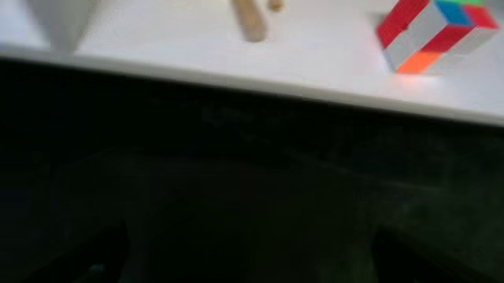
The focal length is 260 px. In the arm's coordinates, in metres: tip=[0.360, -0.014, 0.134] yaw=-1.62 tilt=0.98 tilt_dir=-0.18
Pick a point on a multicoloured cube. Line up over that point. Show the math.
Multicoloured cube: at (431, 31)
Going straight down, the gripper lands at: (219, 250)
Error right in the picture: about 0.123 m
Error up in the picture: about 0.137 m
Picture right, in the arm's axes = (cos(yaw), sin(yaw)) = (cos(-1.62), sin(-1.62)) = (-0.049, -0.999)
Picture up, in the arm's axes = (-sin(yaw), cos(yaw)) = (0.999, -0.049)
Move = error right * picture right + error up * picture up = 0.123 * (-0.049, -0.999) + 0.137 * (0.999, -0.049) = (0.131, -0.130) m
New position = tip + move = (0.360, -0.014) + (0.131, -0.130) = (0.491, -0.144) m
Distance to move = sqrt(0.131^2 + (-0.130)^2) = 0.185 m
Lined up to begin with (within 0.02 m)? 0.185 >= 0.02, so no
